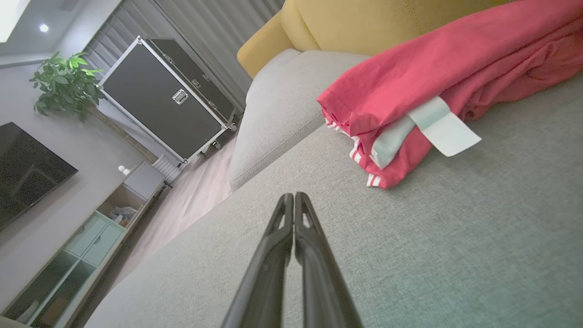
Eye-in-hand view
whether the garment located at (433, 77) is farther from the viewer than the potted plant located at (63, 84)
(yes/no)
no
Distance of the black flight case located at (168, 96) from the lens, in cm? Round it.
I'd say 235 cm.
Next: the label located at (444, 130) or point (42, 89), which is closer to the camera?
The closer one is the label located at (444, 130).
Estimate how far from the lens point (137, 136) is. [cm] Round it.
Around 326 cm.
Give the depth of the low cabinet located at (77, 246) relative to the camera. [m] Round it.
I'd estimate 1.72 m.
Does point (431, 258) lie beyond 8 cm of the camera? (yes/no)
yes
